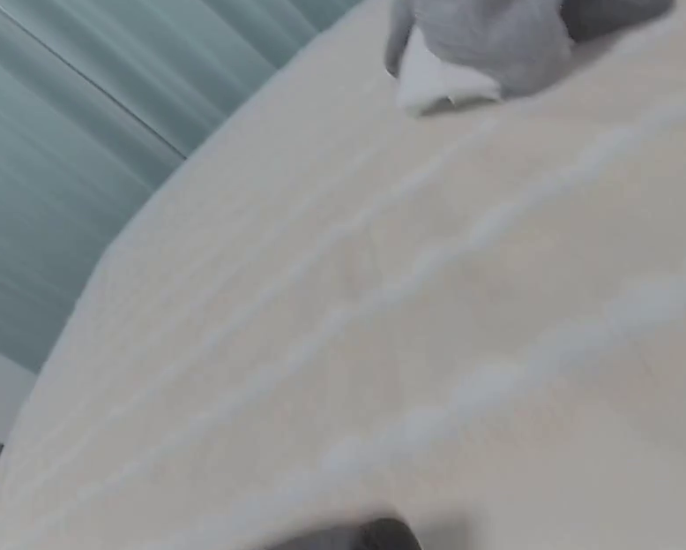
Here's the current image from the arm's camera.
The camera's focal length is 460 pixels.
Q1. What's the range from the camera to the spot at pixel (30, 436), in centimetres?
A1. 64.1 centimetres

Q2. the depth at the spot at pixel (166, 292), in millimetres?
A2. 493 millimetres

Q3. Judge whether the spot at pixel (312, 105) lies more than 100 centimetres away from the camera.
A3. no

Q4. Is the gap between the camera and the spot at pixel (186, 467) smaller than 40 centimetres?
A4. yes

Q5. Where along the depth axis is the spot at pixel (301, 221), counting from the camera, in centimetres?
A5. 33.8 centimetres

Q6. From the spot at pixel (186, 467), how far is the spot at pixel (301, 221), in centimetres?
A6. 18.8 centimetres

